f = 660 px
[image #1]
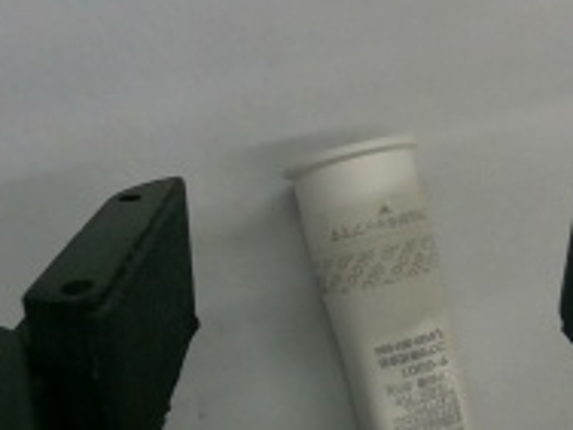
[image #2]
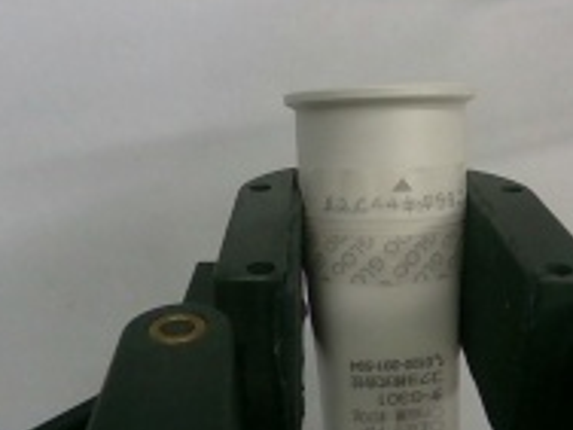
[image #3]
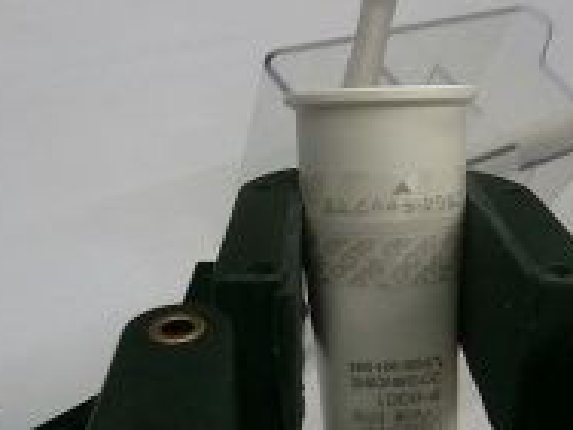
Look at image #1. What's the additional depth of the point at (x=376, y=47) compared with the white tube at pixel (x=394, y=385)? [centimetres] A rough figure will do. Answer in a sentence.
Along the optical axis, the point at (x=376, y=47) is offset behind the white tube at pixel (x=394, y=385) by 3 cm.
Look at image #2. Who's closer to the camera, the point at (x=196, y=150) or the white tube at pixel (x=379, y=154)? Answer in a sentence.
Comparing the point at (x=196, y=150) with the white tube at pixel (x=379, y=154), the nearer to the camera is the white tube at pixel (x=379, y=154).
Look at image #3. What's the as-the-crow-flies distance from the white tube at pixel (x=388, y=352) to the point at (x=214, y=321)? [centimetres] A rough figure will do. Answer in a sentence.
The direct distance between the white tube at pixel (x=388, y=352) and the point at (x=214, y=321) works out to 3 cm.
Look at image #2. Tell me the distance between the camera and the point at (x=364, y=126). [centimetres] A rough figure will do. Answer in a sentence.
The point at (x=364, y=126) is at a depth of 8 cm.
